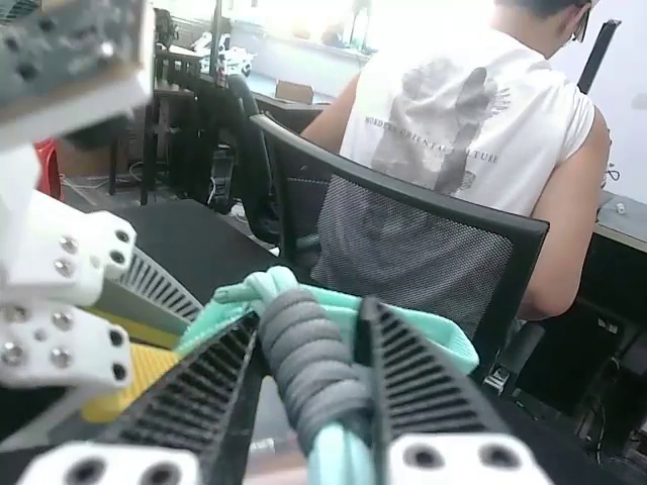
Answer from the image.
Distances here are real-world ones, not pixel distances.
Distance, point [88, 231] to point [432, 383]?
11.0 cm or so.

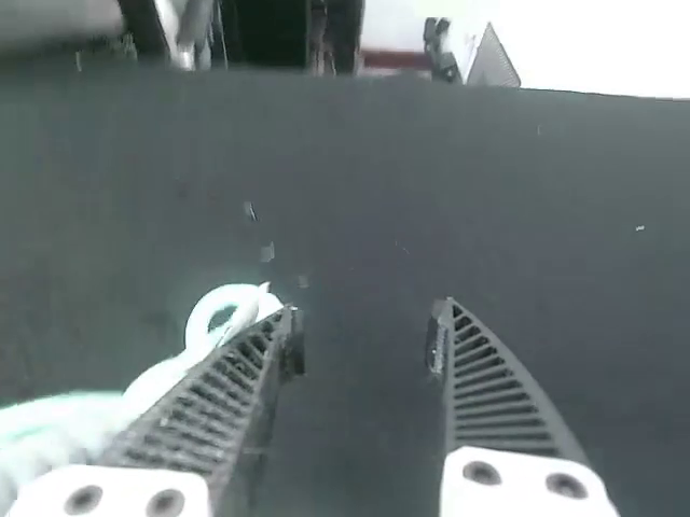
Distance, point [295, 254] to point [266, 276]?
2.3 cm or so.

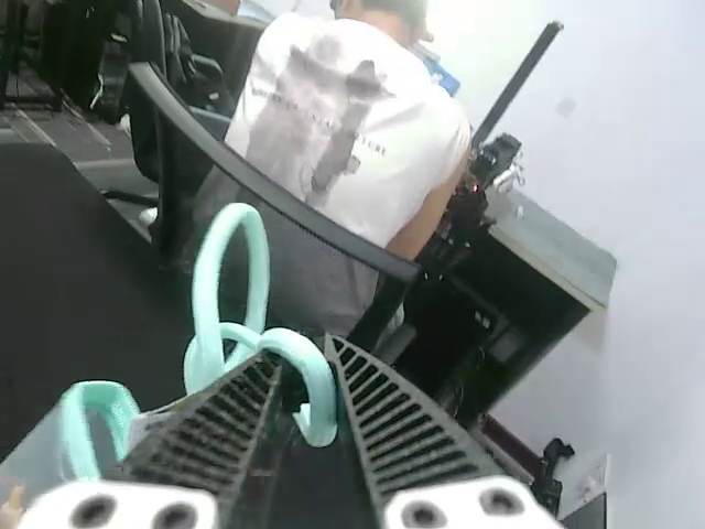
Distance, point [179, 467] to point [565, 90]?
159.1 cm or so.

